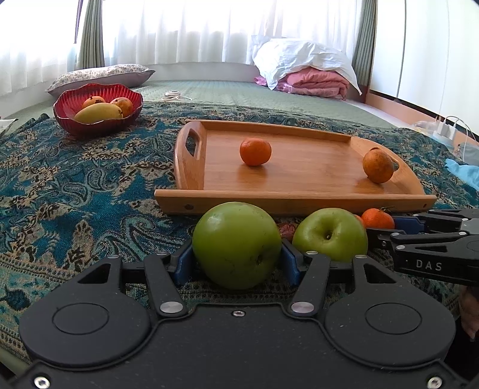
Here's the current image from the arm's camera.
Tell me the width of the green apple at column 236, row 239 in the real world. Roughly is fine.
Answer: Around 5 centimetres across.
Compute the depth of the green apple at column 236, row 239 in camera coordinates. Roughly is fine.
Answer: 11 centimetres or so.
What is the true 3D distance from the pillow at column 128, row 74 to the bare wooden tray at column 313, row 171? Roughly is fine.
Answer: Estimated: 125 centimetres.
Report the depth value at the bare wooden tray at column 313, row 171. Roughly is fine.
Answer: Somewhere near 30 centimetres.
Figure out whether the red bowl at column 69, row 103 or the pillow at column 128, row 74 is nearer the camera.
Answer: The red bowl, by the look of it.
